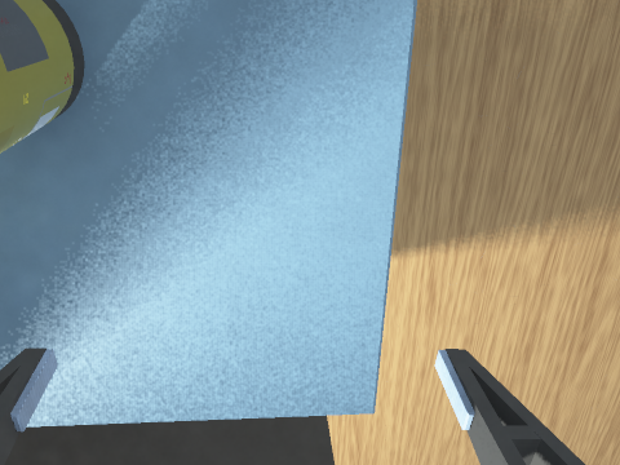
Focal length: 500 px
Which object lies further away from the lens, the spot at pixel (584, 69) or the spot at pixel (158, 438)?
the spot at pixel (584, 69)

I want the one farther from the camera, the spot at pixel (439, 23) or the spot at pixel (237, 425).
the spot at pixel (439, 23)

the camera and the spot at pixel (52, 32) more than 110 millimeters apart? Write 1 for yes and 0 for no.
1

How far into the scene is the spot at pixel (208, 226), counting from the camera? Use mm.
around 265 millimeters

